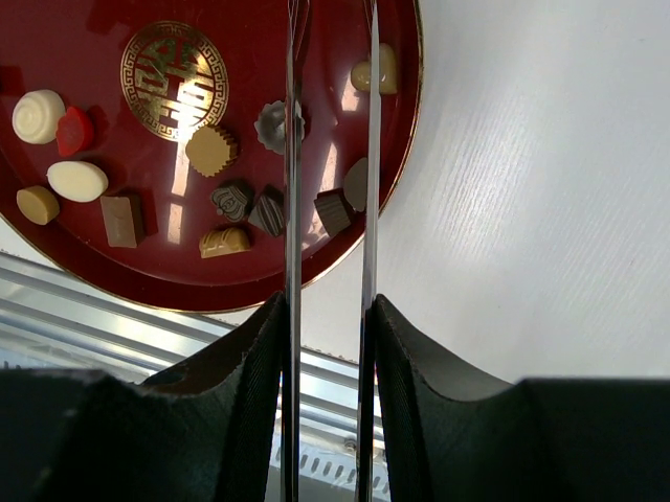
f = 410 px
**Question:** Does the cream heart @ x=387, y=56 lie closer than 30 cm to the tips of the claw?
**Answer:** yes

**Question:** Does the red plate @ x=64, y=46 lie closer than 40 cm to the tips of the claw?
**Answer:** yes

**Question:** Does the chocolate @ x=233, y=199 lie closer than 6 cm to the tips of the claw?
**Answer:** no

